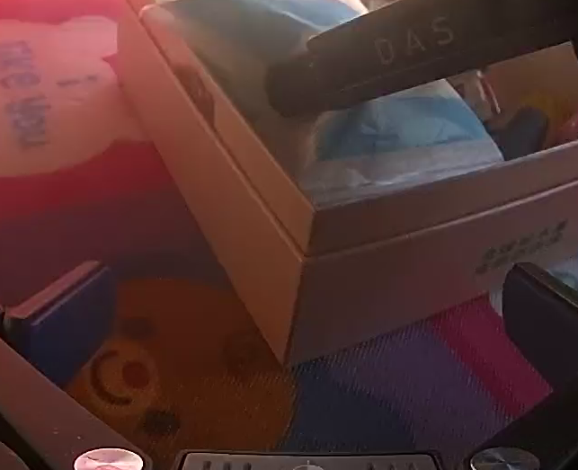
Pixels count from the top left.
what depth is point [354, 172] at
Roughly 20 centimetres

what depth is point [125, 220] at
Roughly 26 centimetres

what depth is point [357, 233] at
Roughly 19 centimetres

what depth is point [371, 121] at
Roughly 21 centimetres

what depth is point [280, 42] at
Roughly 23 centimetres

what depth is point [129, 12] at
Roughly 30 centimetres

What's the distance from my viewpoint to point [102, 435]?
Roughly 7 centimetres

